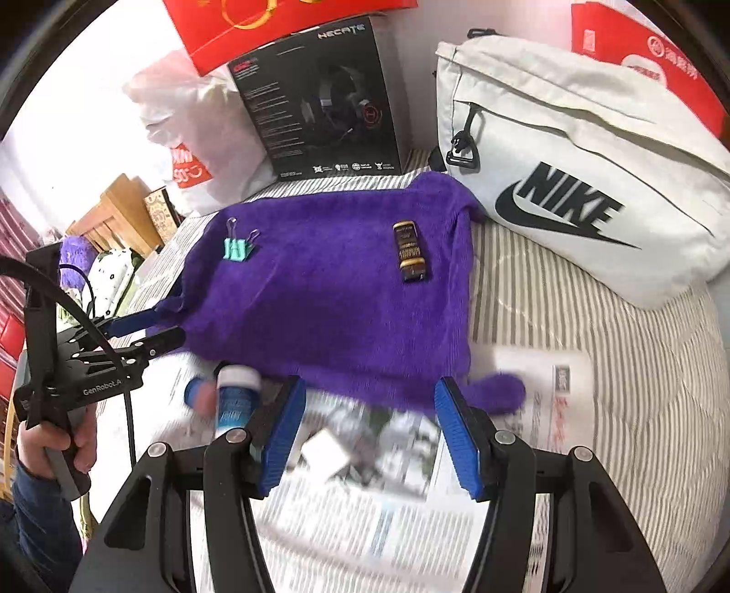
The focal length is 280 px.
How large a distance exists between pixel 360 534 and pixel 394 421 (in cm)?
9.0

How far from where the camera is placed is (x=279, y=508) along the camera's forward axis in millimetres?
169

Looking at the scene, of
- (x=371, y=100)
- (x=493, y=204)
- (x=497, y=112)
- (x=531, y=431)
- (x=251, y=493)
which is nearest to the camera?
(x=251, y=493)

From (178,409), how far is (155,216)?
78.5 cm

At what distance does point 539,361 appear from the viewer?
18.6 centimetres

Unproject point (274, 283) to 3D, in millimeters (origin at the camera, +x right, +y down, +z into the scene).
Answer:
(-104, -30, 290)

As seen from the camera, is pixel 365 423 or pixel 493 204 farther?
pixel 493 204

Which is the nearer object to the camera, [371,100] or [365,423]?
[365,423]

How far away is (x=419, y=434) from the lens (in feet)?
0.61

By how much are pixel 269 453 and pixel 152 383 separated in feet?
1.01

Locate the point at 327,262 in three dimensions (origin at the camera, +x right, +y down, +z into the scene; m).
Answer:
(-0.046, -0.051, 0.290)

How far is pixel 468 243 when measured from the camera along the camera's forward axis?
228mm

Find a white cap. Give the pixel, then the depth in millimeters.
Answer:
(239,376), 192 millimeters

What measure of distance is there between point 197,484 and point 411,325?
19.3 centimetres

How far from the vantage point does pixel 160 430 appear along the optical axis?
0.723 ft

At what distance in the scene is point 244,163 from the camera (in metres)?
0.37

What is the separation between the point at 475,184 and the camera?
0.810 feet

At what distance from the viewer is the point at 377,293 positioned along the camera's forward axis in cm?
25.4
